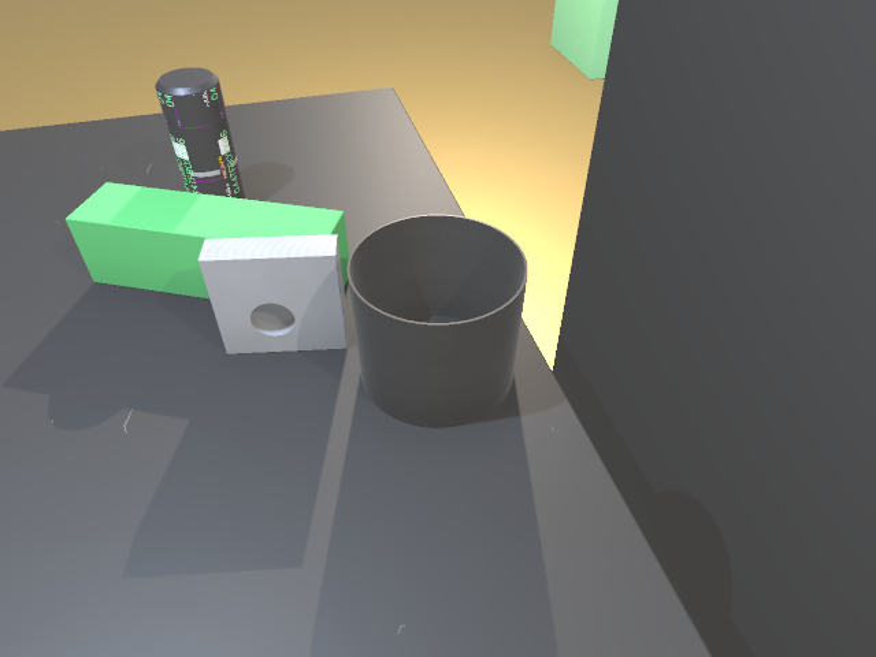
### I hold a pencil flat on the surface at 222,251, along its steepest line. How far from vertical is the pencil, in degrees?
90 deg.

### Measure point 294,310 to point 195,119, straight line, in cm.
21.2 cm.

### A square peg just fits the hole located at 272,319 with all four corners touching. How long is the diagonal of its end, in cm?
3.2 cm.

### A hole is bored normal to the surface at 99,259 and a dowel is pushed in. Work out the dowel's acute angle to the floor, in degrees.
0 deg.

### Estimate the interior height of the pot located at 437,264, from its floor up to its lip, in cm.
9.6 cm.

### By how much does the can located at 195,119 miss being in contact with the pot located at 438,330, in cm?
22.0 cm.

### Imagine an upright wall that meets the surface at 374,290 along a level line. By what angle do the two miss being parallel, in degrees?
1 deg.

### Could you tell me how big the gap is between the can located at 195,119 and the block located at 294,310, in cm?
15.8 cm.

